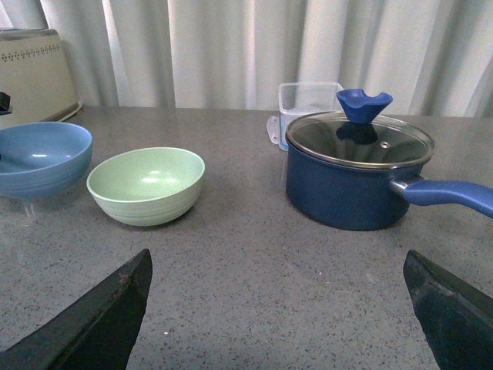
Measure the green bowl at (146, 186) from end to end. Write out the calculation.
Real size: about 12.5 cm
Endpoints: (87, 186), (201, 186)
Size in the image = 201 - 87 = 114 px
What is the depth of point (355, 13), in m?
0.65
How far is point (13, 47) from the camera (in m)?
0.57
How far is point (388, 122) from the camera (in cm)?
39.6
